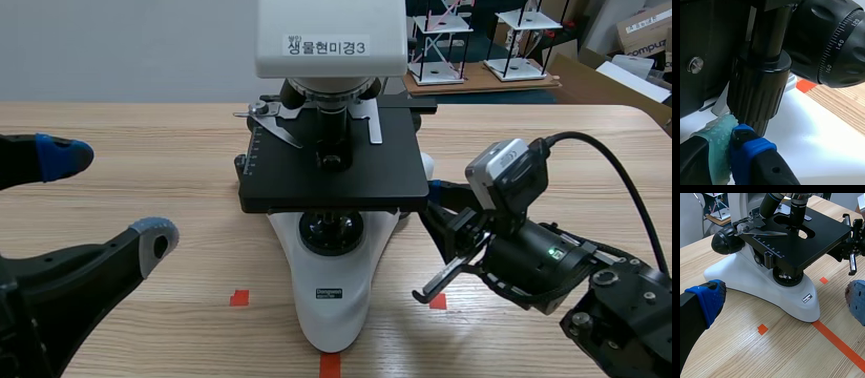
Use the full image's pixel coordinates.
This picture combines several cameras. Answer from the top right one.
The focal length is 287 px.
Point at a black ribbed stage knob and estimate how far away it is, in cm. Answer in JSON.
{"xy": [759, 96], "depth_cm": 13.5}
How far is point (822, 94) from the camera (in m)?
0.358
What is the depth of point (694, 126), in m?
0.174
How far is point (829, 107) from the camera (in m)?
0.342
